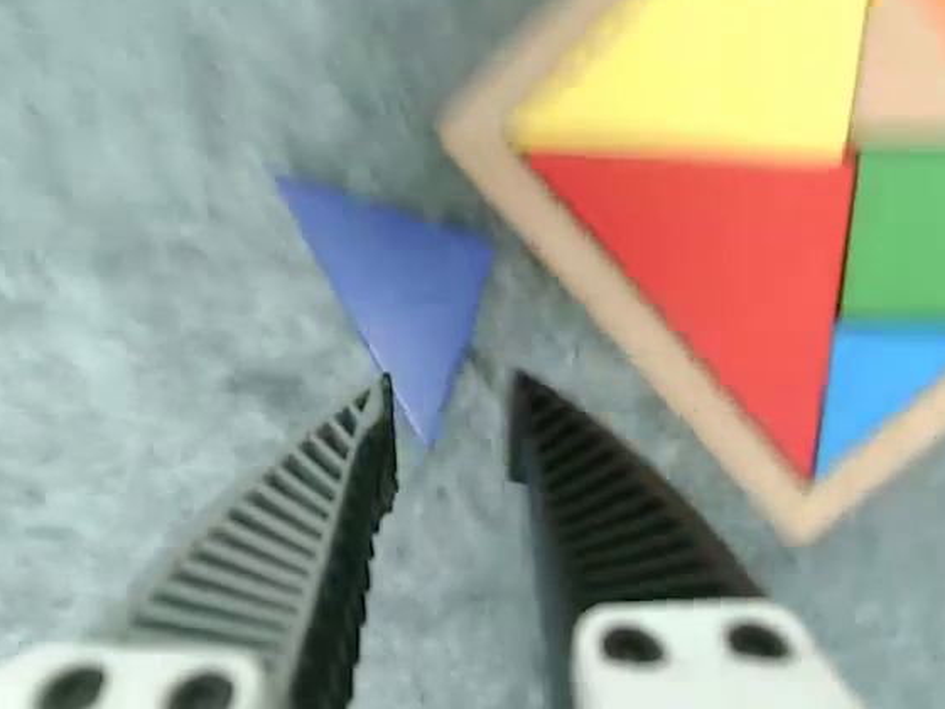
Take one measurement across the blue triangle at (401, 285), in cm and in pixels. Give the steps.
Actual size ≈ 3.4 cm
Opposite edges: (349, 315), (485, 238)
Apparent size = √((485 − 349)² + (315 − 238)²) = 156 px
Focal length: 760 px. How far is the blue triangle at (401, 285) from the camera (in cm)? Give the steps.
Depth = focal length × actual size / apparent size = 760 × 3.4 / 156 = 16.6 cm
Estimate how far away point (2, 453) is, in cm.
17.8
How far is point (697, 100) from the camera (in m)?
0.150
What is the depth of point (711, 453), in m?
0.178
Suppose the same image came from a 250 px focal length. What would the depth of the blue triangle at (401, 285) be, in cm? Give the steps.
Depth = focal length × actual size / apparent size = 250 × 3.4 / 156 = 5.4 cm
